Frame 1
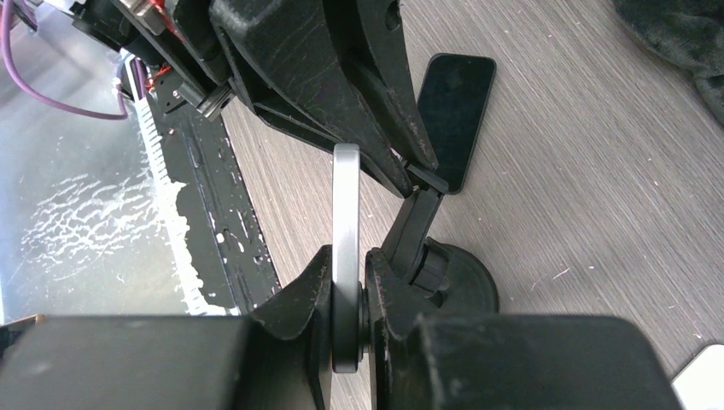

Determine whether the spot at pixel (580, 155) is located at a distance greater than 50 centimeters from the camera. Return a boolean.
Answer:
False
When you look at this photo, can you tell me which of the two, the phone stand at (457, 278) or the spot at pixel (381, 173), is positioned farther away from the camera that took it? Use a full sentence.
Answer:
Between the phone stand at (457, 278) and the spot at pixel (381, 173), the one lying at greater depth is the phone stand at (457, 278).
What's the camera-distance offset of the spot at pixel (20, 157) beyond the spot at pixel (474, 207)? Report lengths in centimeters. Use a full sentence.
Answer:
The spot at pixel (20, 157) is more remote from the camera than the spot at pixel (474, 207) by 25.8 centimeters.
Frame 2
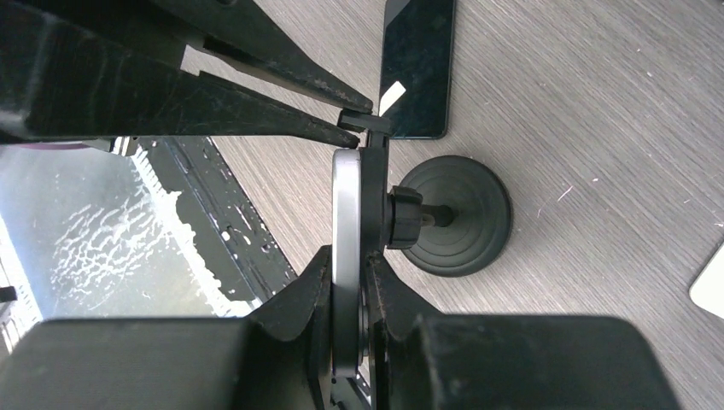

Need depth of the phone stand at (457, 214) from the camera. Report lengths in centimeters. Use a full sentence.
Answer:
The z-distance from the camera to the phone stand at (457, 214) is 34.3 centimeters.
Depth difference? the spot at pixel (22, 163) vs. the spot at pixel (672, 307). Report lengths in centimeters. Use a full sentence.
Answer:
The front-to-back separation from the spot at pixel (672, 307) back to the spot at pixel (22, 163) is 36.6 centimeters.
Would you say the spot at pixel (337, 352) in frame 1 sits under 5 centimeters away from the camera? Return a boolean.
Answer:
False
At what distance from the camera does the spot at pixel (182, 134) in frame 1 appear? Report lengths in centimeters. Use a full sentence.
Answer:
Looking through the camera, the spot at pixel (182, 134) in frame 1 is about 50.8 centimeters away.
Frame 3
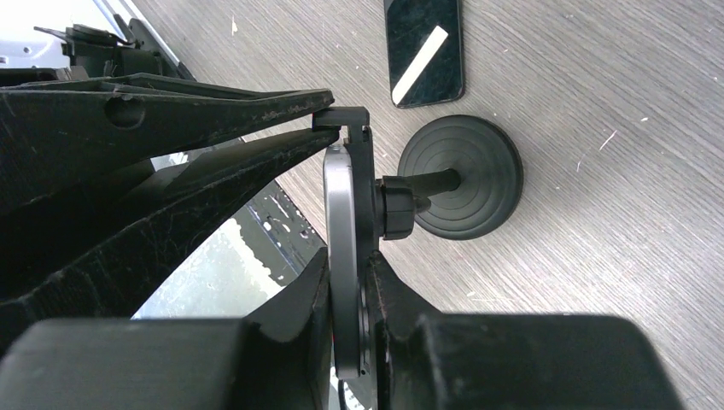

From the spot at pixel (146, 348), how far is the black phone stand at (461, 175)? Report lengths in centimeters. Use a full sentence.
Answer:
As the crow flies, the spot at pixel (146, 348) to the black phone stand at (461, 175) is 32.0 centimeters.
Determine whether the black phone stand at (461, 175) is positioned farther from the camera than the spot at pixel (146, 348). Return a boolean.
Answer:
True
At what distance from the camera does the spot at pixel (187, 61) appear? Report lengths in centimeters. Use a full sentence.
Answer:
The spot at pixel (187, 61) appears at a camera distance of 52.7 centimeters.
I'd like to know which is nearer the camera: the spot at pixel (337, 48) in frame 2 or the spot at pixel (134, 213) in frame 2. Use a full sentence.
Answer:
Measured from the camera, the closer of the spot at pixel (337, 48) in frame 2 and the spot at pixel (134, 213) in frame 2 is the spot at pixel (337, 48) in frame 2.
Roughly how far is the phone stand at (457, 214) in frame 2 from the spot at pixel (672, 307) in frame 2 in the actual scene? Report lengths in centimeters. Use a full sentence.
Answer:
The phone stand at (457, 214) in frame 2 and the spot at pixel (672, 307) in frame 2 are 17.9 centimeters apart.
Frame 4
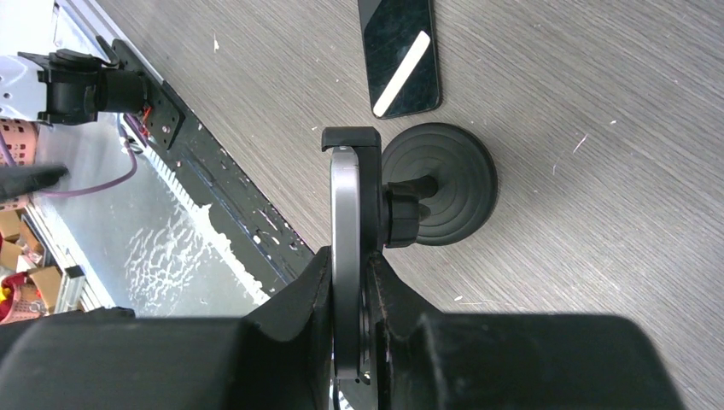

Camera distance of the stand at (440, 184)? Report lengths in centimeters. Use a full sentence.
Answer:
In this image, the depth of the stand at (440, 184) is roughly 33.4 centimeters.
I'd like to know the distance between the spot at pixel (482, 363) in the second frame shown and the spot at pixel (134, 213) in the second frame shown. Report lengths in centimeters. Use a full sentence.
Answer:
The distance separating the spot at pixel (482, 363) in the second frame shown and the spot at pixel (134, 213) in the second frame shown is roughly 60.2 centimeters.
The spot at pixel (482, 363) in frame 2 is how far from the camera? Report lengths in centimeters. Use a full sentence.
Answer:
By my estimate, the spot at pixel (482, 363) in frame 2 is 3.2 centimeters from the camera.
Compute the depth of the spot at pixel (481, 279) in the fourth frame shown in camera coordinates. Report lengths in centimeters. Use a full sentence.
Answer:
The camera sees the spot at pixel (481, 279) in the fourth frame shown at a depth of 34.1 centimeters.
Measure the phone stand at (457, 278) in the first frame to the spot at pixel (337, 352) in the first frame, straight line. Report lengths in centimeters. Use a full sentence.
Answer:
As the crow flies, the phone stand at (457, 278) in the first frame to the spot at pixel (337, 352) in the first frame is 26.7 centimeters.
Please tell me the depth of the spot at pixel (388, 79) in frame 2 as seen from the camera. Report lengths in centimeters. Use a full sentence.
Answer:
The camera sees the spot at pixel (388, 79) in frame 2 at a depth of 37.5 centimeters.
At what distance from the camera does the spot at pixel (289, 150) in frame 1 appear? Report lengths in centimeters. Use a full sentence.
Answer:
From the lens, the spot at pixel (289, 150) in frame 1 is about 45.0 centimeters away.
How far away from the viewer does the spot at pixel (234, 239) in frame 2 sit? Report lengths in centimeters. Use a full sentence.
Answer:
The z-distance from the camera to the spot at pixel (234, 239) in frame 2 is 46.1 centimeters.
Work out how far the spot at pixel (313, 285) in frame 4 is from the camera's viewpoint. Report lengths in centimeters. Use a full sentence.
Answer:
The spot at pixel (313, 285) in frame 4 sits 10.0 centimeters from the camera.
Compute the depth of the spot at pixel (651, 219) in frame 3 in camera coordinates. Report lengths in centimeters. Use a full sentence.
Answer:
The estimated depth of the spot at pixel (651, 219) in frame 3 from the camera is 26.6 centimeters.
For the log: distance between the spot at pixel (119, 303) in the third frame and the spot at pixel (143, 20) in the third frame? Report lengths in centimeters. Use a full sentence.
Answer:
The straight-line distance between the spot at pixel (119, 303) in the third frame and the spot at pixel (143, 20) in the third frame is 64.2 centimeters.
